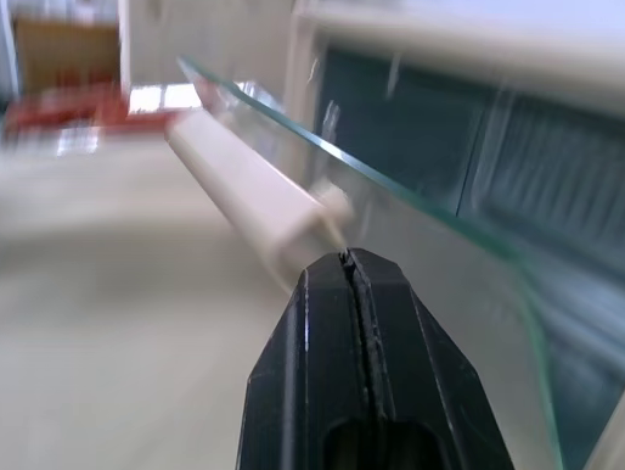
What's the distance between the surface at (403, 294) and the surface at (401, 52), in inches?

Approximately 9.0 in.

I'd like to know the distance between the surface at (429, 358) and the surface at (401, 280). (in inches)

Approximately 0.6 in.

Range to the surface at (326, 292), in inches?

Approximately 3.0 in.

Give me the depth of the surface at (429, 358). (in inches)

Approximately 2.5 in.

